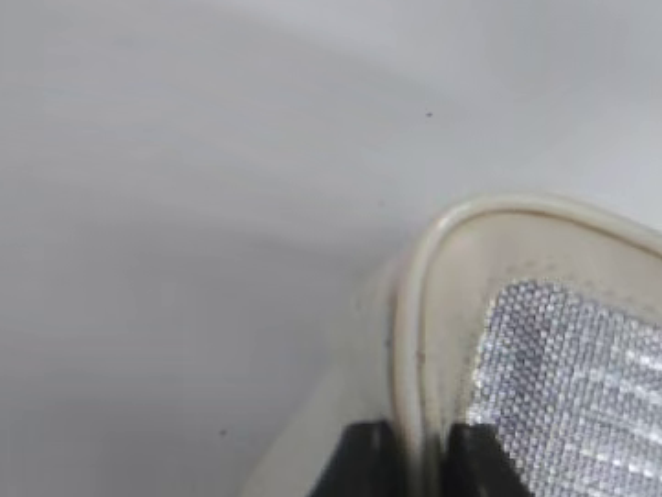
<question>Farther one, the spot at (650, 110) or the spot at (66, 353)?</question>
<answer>the spot at (650, 110)</answer>
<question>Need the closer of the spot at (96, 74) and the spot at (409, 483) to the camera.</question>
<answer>the spot at (409, 483)</answer>
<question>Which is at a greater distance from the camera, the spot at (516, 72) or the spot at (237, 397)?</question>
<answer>the spot at (516, 72)</answer>
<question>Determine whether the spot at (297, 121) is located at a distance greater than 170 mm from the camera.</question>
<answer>yes</answer>
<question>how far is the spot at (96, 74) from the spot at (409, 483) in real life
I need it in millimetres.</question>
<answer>roughly 205 mm</answer>
